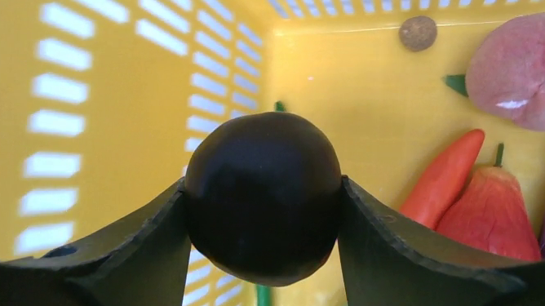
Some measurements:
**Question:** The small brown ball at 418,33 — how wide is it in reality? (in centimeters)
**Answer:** My estimate is 2.7 centimeters.

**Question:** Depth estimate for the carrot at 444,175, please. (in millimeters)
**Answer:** 242 millimeters.

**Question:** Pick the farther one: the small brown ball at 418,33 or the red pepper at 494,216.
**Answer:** It's the small brown ball.

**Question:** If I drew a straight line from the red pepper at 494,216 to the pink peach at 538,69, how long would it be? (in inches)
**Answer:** I get 3.5 inches.

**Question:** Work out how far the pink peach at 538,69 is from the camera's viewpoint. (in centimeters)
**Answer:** Estimated at 19.6 centimeters.

